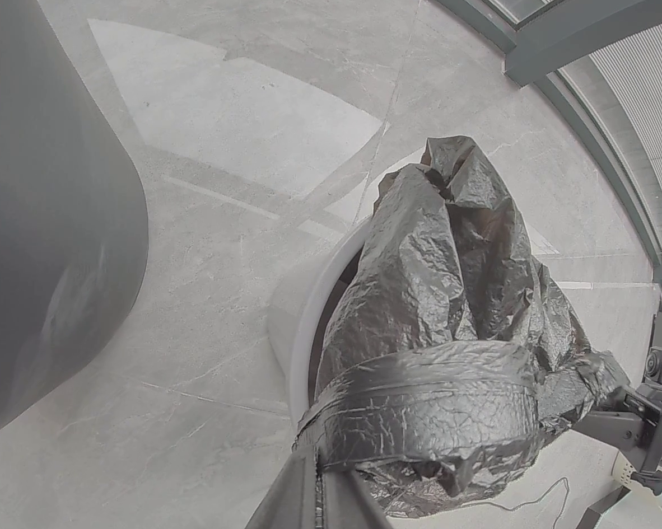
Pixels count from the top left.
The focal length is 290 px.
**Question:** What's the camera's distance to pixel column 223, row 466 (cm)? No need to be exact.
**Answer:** 34

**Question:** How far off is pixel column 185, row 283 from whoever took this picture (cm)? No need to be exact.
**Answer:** 34

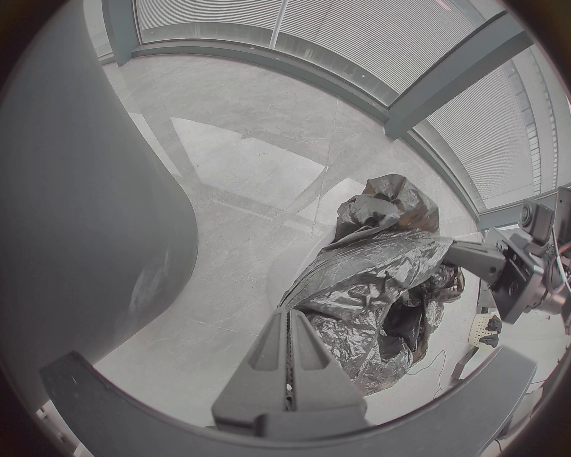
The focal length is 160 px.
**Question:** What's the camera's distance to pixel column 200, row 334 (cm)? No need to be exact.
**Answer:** 29

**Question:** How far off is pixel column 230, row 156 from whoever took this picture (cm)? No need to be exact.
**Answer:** 38

